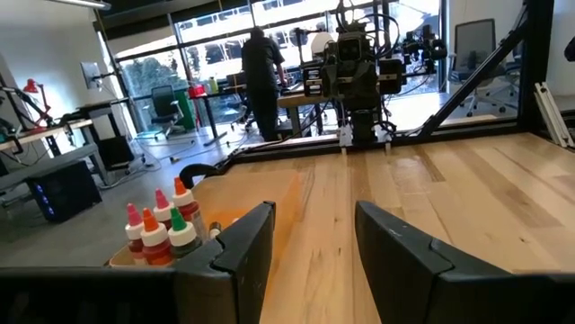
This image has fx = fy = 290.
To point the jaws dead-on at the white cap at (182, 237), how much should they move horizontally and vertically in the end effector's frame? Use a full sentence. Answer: Aligning the claw with the white cap at (182, 237) in gripper coordinates takes 12.3 cm to the left and 12.0 cm down.
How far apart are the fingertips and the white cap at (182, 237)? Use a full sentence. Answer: From the fingertips, the distance to the white cap at (182, 237) comes to 23.8 cm.
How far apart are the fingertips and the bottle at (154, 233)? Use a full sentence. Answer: From the fingertips, the distance to the bottle at (154, 233) comes to 25.8 cm.
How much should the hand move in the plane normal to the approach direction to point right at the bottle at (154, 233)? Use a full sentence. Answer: The sideways and vertical offset from the gripper's axis to the bottle at (154, 233) is 15.5 cm to the left and 11.9 cm down.
